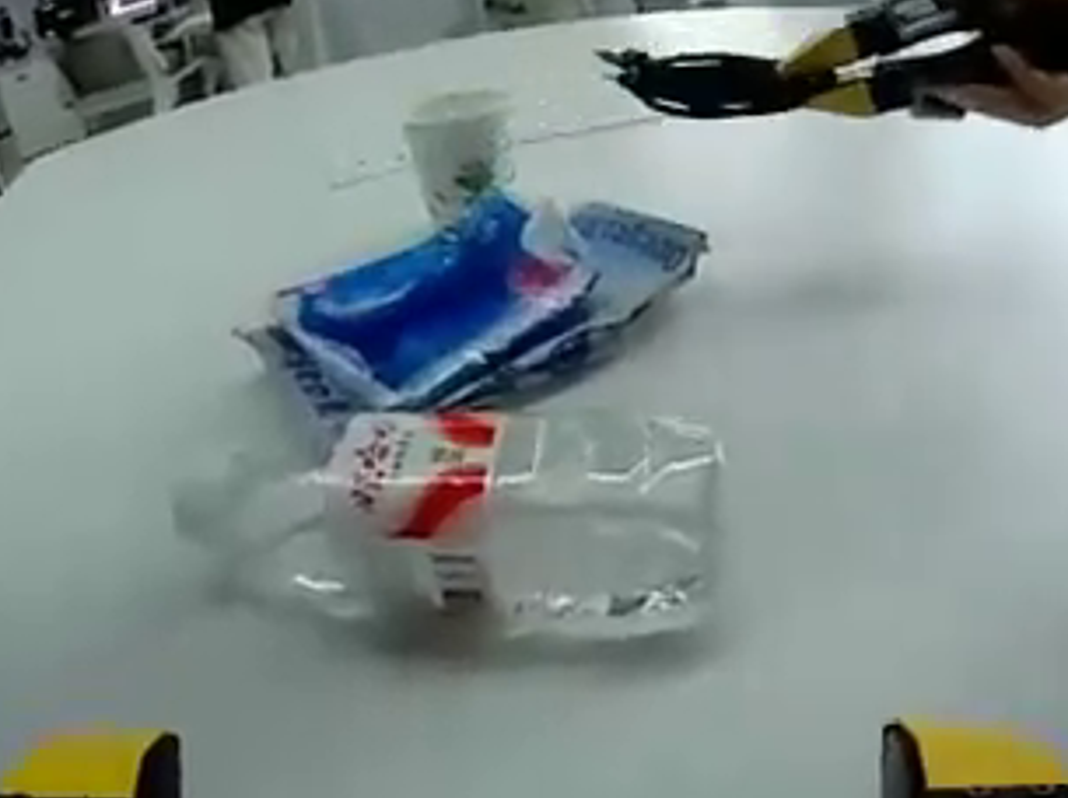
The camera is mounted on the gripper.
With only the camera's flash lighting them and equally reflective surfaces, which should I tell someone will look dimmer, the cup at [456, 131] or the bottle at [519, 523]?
the cup
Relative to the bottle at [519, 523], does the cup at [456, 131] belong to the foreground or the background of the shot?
the background
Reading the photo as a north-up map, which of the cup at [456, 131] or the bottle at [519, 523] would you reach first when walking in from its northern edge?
the cup
